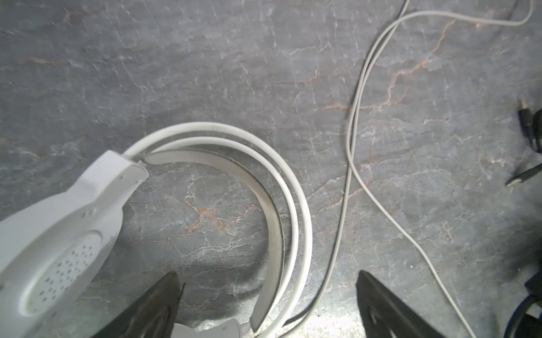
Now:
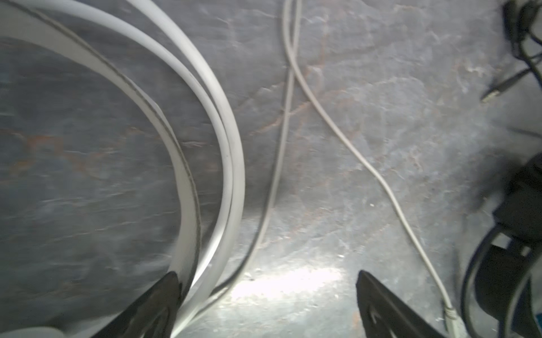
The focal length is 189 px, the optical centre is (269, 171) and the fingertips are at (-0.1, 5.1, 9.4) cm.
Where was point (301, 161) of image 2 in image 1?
[356, 229]
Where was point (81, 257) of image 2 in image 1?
[216, 285]
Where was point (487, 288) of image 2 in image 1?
out of view
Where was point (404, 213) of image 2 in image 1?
[439, 275]
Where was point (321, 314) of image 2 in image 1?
out of view
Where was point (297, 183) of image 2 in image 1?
[353, 246]
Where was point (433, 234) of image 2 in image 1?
[468, 297]
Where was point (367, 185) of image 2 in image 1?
[407, 250]
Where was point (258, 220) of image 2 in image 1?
[325, 270]
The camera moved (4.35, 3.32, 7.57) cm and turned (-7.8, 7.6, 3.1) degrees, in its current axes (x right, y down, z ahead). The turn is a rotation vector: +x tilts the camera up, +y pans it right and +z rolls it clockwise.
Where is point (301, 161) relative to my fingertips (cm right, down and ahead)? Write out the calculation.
Match in image 1: (356, 229)
Lens distortion: small, but non-square pixels can throw off triangulation
Depth ≈ 14.6 cm
Right of the camera = (x - centre x) × depth / focal length = (301 - 269) × 14.6 / 189 = 2.5 cm
Down from the camera = (y - centre y) × depth / focal length = (161 - 171) × 14.6 / 189 = -0.8 cm
Offset = (right, down, depth) - fingertips = (2.5, -0.8, 14.6) - (-0.1, 5.1, 9.4) = (2.6, -5.9, 5.2) cm
Between the fingers? no
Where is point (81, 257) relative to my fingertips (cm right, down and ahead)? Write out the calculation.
Match in image 1: (216, 285)
Lens distortion: small
Without the rotation = (216, 285) rotated by (7.8, -7.6, -3.1) degrees = (198, 260)
Parallax in x = 198 - 81 = 117 px
Pixels from centre = 198 - 269 = -71 px
Depth = (focal length × move right - pixels from centre × move ahead) / parallax = (189 × 4.35 - (-71) × 7.57) / 117 = (822.15 - (-537.47)) / 117 = 1359.62 / 117 = 11.6 cm
Right of the camera ≈ -11.5 cm
Down from the camera ≈ 4.9 cm
Offset = (right, down, depth) - fingertips = (-11.5, 4.9, 11.6) - (-0.1, 5.1, 9.4) = (-11.4, -0.2, 2.2) cm
Between the fingers? no
